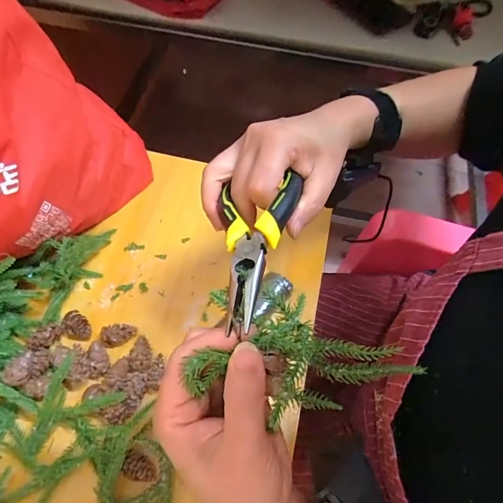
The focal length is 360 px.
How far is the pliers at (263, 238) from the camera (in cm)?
22.1
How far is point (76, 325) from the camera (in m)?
0.381
